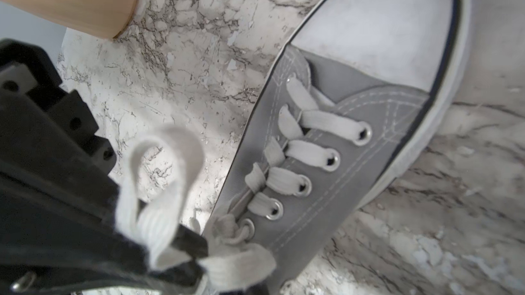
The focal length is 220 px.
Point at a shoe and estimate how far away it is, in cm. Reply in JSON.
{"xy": [367, 71], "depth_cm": 9.1}
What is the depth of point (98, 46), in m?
0.337
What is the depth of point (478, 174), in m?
0.101
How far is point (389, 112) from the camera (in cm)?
8.8
